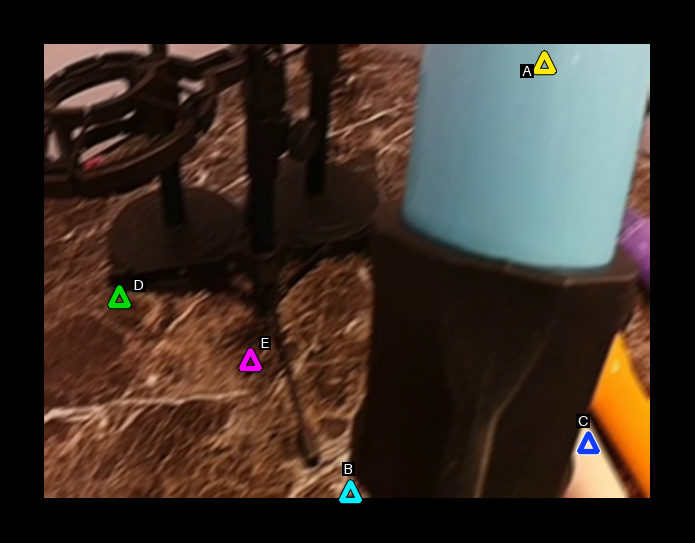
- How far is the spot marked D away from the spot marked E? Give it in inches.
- Around 4.4 in
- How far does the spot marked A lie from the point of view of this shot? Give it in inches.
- Around 2.3 in
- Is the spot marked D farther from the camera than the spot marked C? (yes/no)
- Yes
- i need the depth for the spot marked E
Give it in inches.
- Around 14.9 in
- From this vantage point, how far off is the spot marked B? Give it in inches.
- Around 12.4 in
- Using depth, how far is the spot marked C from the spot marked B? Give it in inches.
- Around 5.4 in
